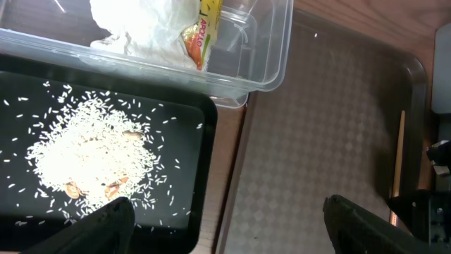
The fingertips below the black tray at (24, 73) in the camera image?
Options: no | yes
yes
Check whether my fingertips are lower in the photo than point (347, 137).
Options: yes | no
yes
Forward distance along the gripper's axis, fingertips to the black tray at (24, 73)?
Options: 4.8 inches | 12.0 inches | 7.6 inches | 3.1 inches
7.6 inches
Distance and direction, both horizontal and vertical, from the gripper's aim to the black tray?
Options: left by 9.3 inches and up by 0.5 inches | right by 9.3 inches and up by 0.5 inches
left by 9.3 inches and up by 0.5 inches
